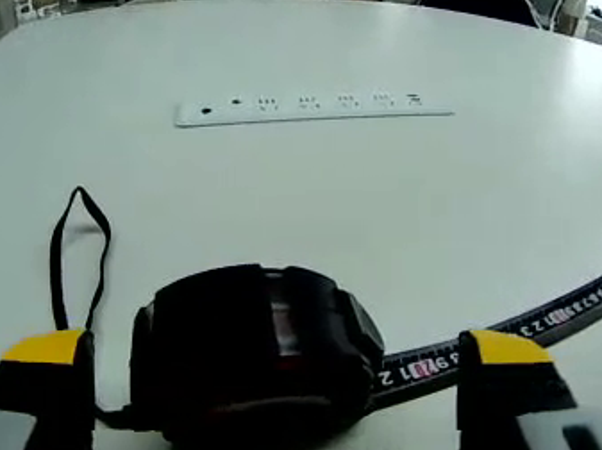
Looking through the camera, the surface at x=50, y=309 is about 17.8 centimeters away.
The camera sees the surface at x=106, y=66 at a depth of 42.0 centimeters.
In this image, the depth of the surface at x=413, y=41 is roughly 58.4 centimeters.
The distance from the camera to the surface at x=377, y=238 is 24.1 centimeters.
Out of the surface at x=377, y=208 and the surface at x=511, y=311, the one further from the camera is the surface at x=377, y=208.
